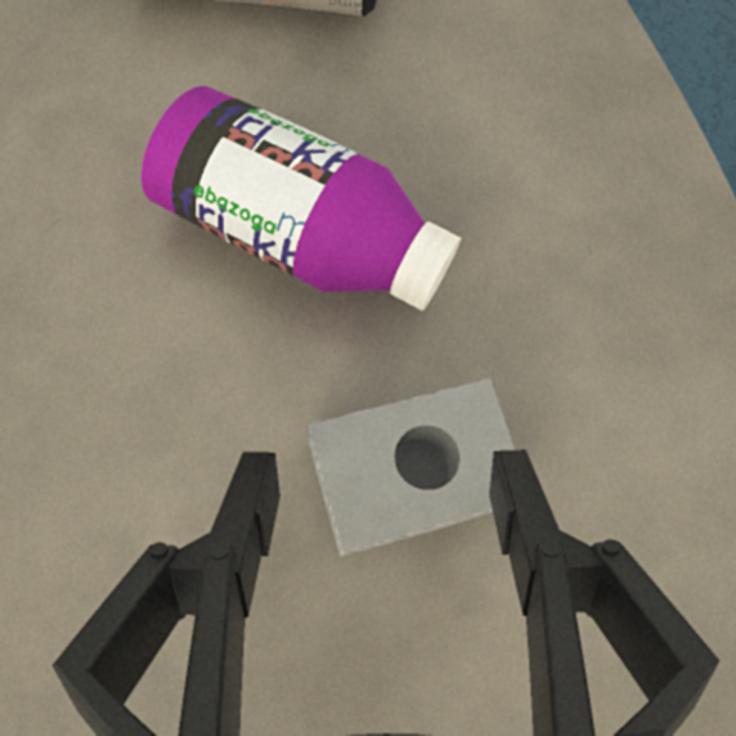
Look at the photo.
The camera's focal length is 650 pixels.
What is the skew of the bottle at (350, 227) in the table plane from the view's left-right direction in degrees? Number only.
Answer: 29
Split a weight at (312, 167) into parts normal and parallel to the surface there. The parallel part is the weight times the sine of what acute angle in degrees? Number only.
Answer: 0
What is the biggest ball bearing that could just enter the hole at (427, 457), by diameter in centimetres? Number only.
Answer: 2.2
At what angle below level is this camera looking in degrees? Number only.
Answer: 70
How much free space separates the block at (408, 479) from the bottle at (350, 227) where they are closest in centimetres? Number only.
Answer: 3.1
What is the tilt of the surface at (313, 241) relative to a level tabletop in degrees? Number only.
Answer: 52
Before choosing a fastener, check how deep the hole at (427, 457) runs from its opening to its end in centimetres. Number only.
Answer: 2.2
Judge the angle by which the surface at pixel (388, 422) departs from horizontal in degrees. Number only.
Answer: 0
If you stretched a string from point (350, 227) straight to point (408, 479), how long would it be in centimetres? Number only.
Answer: 9.1
